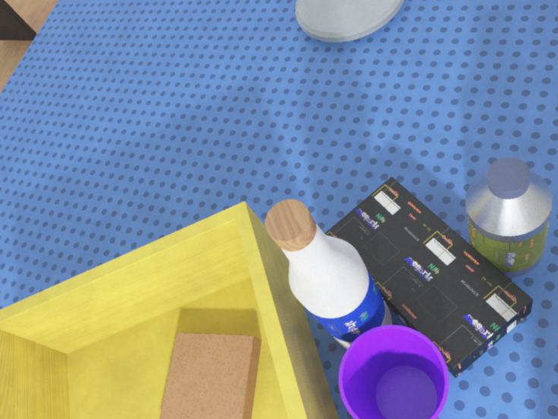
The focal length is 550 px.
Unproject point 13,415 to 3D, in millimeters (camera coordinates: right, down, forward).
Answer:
(-256, 198, 522)

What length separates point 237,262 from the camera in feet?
1.868

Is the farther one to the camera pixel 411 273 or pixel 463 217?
pixel 463 217

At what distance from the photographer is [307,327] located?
0.545 m

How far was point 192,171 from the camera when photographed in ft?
2.322

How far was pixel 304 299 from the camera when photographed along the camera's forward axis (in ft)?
1.359

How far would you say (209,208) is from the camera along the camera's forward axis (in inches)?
26.39

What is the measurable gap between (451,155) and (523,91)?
10.6 cm

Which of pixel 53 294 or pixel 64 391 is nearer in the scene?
pixel 53 294

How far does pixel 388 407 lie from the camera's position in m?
0.492

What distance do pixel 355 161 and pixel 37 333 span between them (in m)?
0.397

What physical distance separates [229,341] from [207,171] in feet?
0.784

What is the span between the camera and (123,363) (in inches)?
23.89

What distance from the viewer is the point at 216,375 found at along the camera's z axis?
21.16 inches

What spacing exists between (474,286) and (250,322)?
0.231 m

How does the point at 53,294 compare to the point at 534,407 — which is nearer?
the point at 534,407

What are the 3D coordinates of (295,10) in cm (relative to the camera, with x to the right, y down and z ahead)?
(2.3, -27.8, 76.2)
